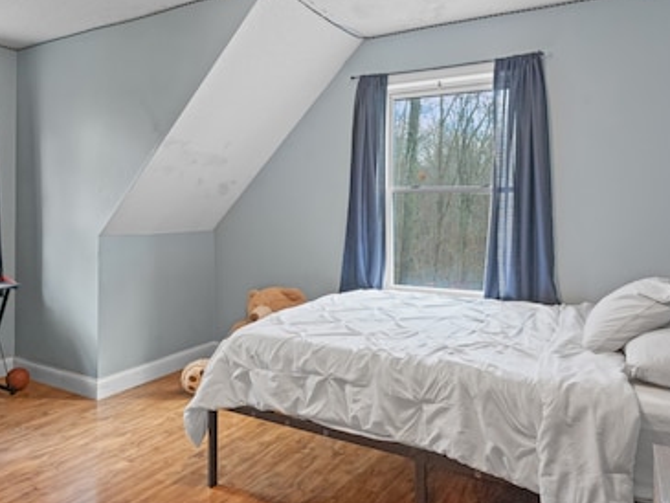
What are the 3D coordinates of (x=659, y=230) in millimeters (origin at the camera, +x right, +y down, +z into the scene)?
(1861, -135, 3340)

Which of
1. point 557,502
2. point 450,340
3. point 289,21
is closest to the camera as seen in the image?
point 557,502

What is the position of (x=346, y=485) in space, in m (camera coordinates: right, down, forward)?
(0.04, 1.13, 2.84)

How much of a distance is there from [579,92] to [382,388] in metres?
2.32

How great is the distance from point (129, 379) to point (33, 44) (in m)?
2.63

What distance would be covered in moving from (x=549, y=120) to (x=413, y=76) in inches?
38.7

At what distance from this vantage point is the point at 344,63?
420 centimetres

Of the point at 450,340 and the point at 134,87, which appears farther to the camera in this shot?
the point at 134,87

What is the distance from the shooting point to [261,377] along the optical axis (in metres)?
2.63

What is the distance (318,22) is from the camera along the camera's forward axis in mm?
3599

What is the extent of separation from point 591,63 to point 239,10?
2.17 m

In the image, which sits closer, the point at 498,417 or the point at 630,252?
the point at 498,417

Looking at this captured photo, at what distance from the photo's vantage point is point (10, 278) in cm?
422

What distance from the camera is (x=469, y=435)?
2.22 metres

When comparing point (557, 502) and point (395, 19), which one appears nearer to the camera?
point (557, 502)

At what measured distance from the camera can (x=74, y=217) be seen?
154 inches

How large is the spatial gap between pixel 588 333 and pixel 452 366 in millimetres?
644

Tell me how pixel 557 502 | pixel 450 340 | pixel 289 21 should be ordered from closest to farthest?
pixel 557 502
pixel 450 340
pixel 289 21

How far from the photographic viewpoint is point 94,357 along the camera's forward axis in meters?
3.87

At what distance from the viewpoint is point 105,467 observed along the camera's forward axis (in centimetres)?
292

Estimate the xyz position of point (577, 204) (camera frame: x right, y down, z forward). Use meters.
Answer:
(1.49, -0.30, 3.55)

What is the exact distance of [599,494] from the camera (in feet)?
6.57

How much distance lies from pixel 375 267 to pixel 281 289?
0.77m
